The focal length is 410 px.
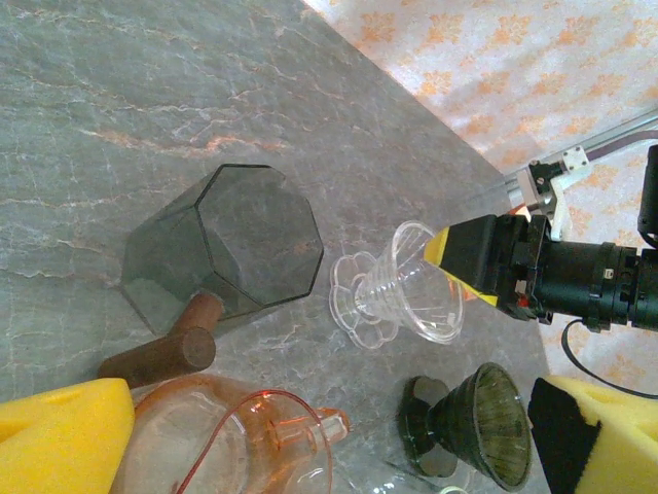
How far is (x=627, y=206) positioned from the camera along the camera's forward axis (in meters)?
0.720

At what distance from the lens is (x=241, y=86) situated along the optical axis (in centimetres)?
38.1

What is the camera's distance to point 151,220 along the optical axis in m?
0.240

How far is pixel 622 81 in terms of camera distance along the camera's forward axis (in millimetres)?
650

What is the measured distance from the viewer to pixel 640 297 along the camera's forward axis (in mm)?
261

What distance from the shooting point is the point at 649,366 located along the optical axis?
0.639 meters

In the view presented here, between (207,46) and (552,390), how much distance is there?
0.387 meters

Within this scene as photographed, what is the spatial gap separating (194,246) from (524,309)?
251 mm

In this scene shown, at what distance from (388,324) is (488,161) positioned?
1.830 feet

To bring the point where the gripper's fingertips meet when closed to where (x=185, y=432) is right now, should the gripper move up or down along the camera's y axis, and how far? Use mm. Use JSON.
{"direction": "down", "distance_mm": 79}

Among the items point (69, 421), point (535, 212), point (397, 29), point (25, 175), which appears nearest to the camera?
point (69, 421)

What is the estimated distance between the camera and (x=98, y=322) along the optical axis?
23.4 centimetres

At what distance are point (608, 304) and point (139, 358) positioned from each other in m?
0.294

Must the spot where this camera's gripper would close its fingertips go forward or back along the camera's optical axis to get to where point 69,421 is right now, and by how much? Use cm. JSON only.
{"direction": "back", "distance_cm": 1.9}

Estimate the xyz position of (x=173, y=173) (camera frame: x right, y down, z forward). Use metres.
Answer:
(-0.113, -0.056, 0.301)

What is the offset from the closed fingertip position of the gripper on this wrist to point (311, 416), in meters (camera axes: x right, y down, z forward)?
(-0.008, 0.054, 0.119)

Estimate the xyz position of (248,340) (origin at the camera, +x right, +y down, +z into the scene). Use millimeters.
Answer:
(-56, 68, 301)

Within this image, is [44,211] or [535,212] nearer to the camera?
[44,211]

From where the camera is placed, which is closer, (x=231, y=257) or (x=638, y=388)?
(x=231, y=257)

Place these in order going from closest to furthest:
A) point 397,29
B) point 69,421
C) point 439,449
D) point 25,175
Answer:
1. point 69,421
2. point 25,175
3. point 439,449
4. point 397,29

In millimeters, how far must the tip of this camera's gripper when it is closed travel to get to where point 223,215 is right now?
131

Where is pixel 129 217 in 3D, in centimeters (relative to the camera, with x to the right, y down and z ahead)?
(-12.9, -2.0, 26.7)

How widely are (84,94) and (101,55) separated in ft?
0.129

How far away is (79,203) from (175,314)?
97mm

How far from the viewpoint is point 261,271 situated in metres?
0.208

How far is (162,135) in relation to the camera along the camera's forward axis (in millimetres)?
305

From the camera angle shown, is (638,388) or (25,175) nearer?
(25,175)
